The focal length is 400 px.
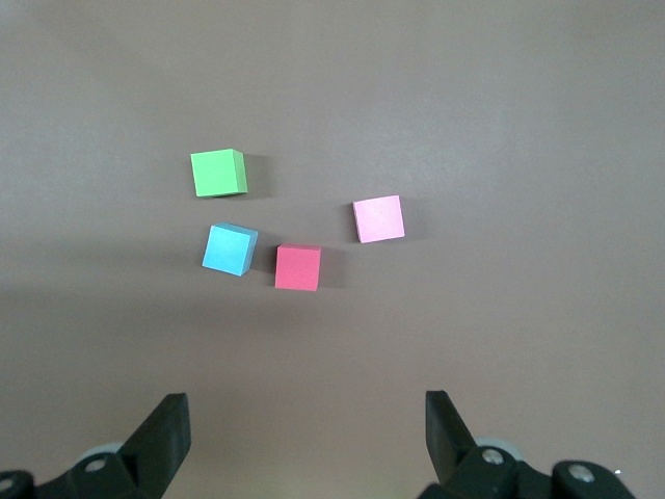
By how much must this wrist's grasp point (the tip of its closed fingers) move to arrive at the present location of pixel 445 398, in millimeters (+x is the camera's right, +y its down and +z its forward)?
(49, -9, -25)

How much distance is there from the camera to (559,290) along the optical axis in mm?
631

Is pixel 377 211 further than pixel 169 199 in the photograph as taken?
No

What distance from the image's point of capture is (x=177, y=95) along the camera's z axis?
0.604 meters

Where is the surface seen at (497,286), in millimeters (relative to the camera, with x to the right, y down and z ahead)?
(256, 55, 632)

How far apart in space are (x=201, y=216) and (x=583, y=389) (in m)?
0.676

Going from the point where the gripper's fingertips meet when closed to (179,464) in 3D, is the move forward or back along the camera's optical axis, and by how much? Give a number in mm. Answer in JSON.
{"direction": "back", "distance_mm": 24}

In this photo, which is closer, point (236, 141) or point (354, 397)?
point (236, 141)

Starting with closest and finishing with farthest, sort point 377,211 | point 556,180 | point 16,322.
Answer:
point 377,211 < point 556,180 < point 16,322

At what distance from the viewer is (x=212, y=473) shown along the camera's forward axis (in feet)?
2.246

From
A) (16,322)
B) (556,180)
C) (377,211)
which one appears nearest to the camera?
(377,211)

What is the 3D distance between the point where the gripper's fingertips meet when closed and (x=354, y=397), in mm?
532

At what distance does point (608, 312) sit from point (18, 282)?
3.117ft

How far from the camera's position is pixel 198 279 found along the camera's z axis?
25.24 inches

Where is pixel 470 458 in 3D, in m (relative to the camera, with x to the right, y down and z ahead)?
(0.036, 0.055, 0.106)

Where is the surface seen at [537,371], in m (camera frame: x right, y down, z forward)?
(0.330, 0.196, 0.649)

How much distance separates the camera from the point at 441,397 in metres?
0.140

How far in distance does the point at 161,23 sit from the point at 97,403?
2.026ft

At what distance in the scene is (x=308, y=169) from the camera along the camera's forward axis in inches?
24.23

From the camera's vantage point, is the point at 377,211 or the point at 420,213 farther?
the point at 420,213

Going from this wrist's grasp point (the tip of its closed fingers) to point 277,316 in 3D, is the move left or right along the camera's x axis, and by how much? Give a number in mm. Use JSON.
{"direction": "left", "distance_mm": 81}

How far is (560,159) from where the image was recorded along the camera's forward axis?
23.80 inches

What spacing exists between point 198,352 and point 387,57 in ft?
1.793

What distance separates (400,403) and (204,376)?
12.88 inches

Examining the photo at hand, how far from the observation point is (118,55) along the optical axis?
59.8 centimetres

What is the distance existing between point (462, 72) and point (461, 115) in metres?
0.063

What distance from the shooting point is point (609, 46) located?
58.2 cm
